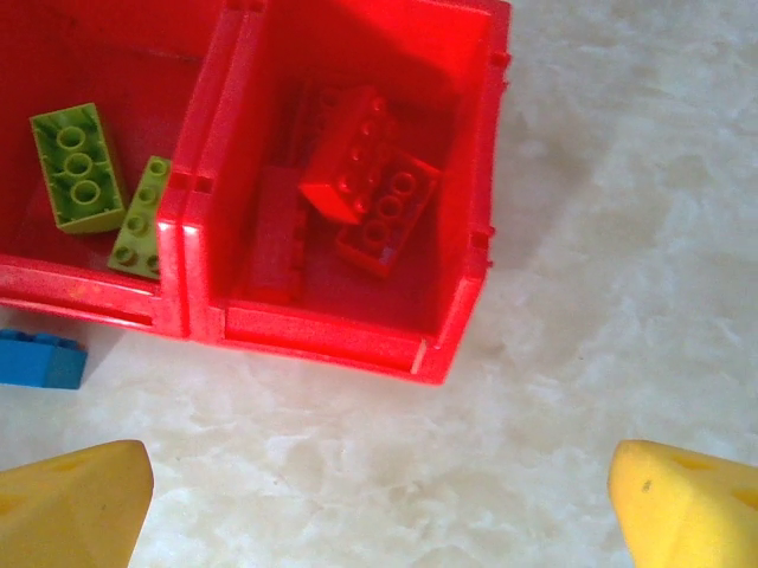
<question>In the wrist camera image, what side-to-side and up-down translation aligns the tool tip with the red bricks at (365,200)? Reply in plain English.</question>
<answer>For the TCP to aim directly at the red bricks at (365,200), the required in-plane correction is 7 mm to the left and 12 mm up.</answer>
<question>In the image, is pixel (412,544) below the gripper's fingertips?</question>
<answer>Yes.</answer>
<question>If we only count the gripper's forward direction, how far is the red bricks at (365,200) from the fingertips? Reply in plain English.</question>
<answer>The along-axis distance from the fingertips to the red bricks at (365,200) works out to 155 mm.</answer>
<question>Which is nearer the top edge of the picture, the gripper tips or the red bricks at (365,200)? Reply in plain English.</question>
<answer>The red bricks at (365,200) is nearer the top of the picture than the gripper tips.</answer>
